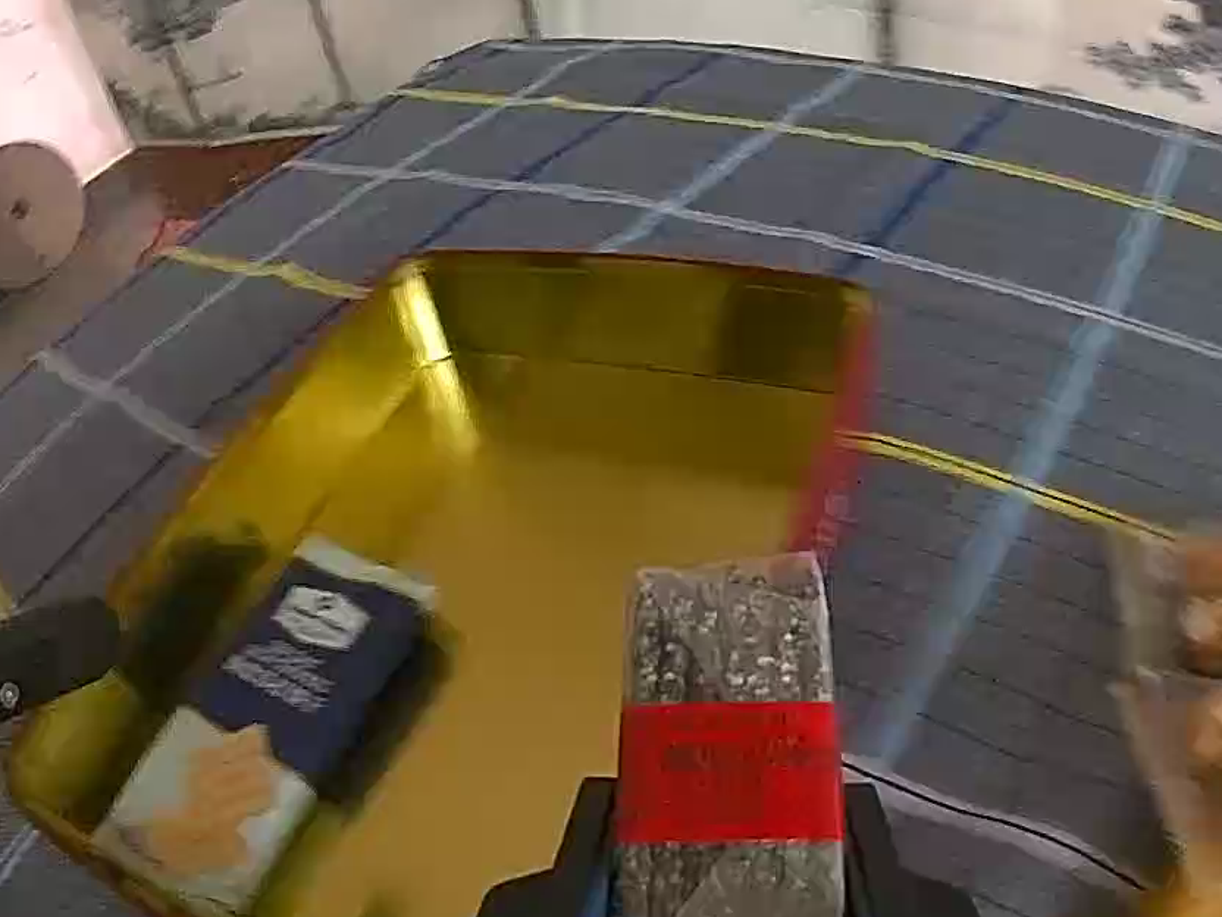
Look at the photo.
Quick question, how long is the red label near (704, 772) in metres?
0.027
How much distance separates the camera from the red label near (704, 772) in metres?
0.108
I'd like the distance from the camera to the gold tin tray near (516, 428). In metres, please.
0.308
